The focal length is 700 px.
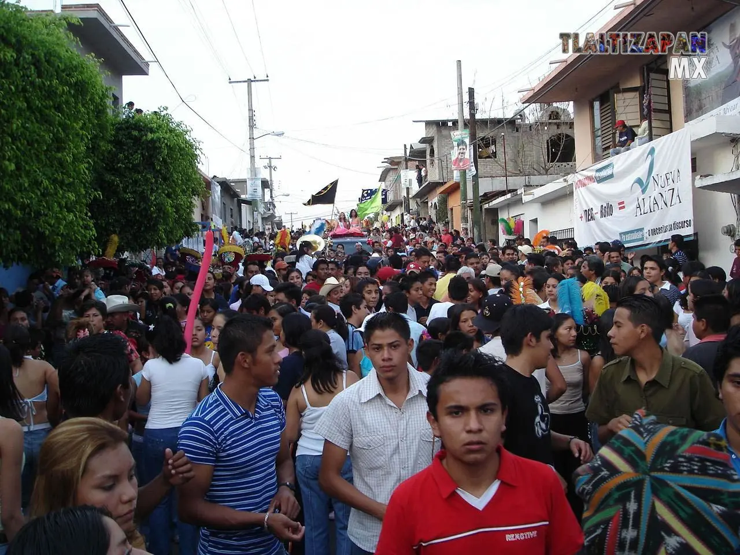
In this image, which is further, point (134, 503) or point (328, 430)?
point (328, 430)

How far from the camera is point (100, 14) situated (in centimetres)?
1728

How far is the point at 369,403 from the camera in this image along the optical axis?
341 cm

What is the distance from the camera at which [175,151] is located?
15695 mm

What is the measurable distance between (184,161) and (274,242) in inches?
401

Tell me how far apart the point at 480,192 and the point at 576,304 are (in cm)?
3106

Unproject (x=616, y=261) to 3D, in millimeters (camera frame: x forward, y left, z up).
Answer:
(11383, -4013, 259)

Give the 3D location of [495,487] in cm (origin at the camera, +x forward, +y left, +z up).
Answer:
(236, -42, -71)

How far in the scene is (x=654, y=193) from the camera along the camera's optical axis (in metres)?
13.5

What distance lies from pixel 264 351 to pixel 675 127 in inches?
606

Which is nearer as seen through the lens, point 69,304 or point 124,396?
point 124,396

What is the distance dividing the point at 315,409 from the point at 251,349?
147 centimetres

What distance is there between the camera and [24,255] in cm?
1052

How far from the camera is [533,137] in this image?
1507 inches

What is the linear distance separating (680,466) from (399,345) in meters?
1.65

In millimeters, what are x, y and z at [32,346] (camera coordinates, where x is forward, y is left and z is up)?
(6152, 2967, -608)

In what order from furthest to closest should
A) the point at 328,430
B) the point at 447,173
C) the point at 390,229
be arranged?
the point at 447,173 → the point at 390,229 → the point at 328,430

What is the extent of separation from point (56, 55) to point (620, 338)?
9.48 m

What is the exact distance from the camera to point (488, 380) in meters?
2.52

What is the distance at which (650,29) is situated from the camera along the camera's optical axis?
15500 millimetres

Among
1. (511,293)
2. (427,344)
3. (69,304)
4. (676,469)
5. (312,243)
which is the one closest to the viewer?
(676,469)

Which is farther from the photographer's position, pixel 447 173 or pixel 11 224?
pixel 447 173

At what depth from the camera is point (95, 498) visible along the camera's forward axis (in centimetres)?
226
